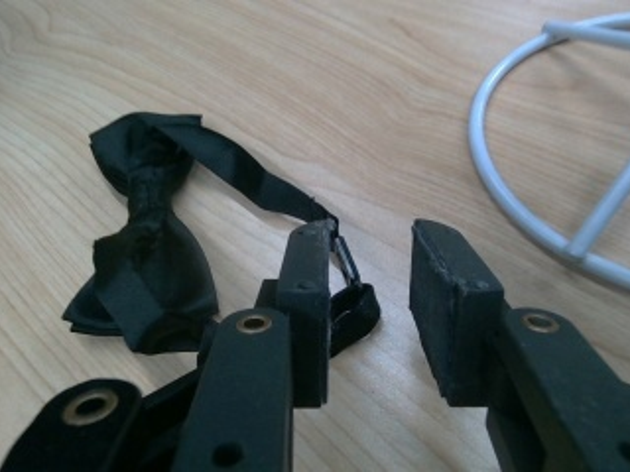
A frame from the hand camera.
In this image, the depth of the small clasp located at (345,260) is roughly 13.6 centimetres.
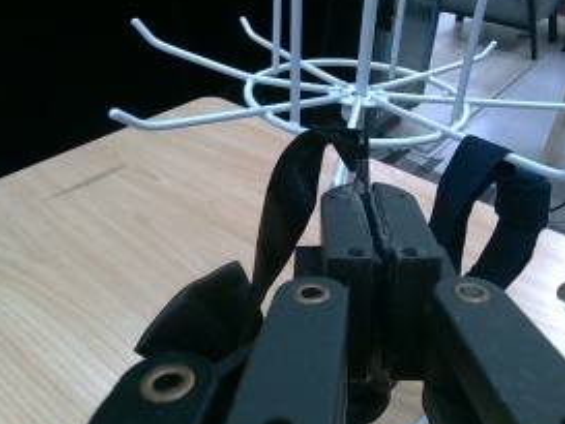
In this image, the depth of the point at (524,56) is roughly 278.2 centimetres.
